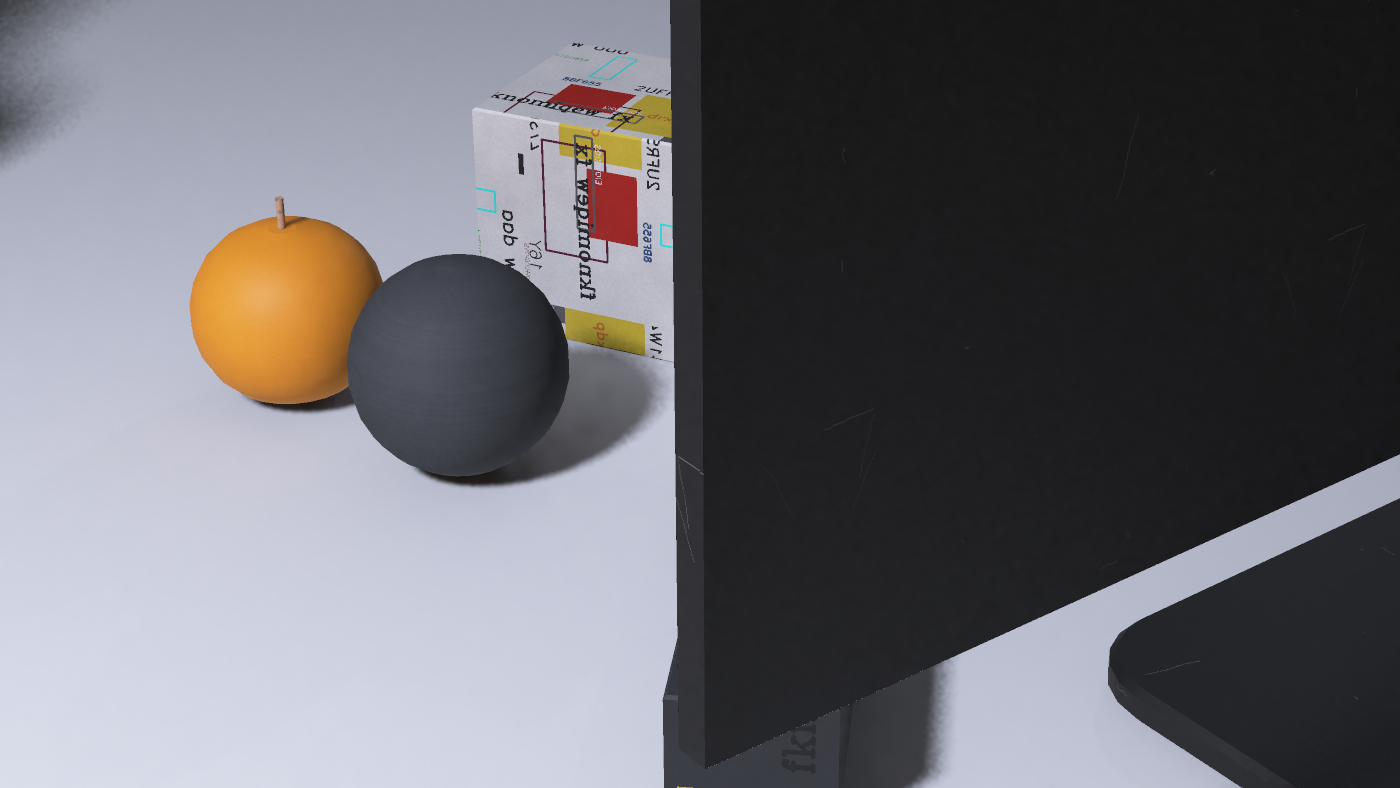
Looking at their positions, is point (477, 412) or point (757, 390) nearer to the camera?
point (757, 390)

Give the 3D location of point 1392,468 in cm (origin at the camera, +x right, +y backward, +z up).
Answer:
(20.9, -75.6, -2.2)

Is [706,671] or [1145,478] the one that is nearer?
[706,671]

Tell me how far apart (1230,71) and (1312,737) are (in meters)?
0.219

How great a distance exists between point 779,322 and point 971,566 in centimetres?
8.1

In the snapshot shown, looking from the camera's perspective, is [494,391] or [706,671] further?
[494,391]

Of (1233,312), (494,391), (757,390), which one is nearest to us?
(757,390)

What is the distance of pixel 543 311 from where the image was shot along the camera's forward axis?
73.4 centimetres

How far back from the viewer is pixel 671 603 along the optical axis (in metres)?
0.693

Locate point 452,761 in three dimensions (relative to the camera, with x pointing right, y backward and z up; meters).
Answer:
(-0.062, -0.629, -0.092)

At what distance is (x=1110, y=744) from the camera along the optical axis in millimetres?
634

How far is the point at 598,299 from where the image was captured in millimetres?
820

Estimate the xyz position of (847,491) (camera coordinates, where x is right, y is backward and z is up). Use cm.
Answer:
(2.6, -44.5, -1.7)

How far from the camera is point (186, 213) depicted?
92.6 centimetres

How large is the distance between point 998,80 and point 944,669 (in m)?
0.268

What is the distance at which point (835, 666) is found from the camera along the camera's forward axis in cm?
46.1

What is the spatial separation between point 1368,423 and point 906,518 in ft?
0.437

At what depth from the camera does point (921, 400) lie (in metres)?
0.447

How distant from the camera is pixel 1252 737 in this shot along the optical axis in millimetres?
620

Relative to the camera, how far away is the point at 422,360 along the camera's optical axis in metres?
0.715

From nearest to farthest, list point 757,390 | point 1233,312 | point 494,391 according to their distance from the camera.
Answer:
1. point 757,390
2. point 1233,312
3. point 494,391

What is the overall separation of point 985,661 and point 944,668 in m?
0.012
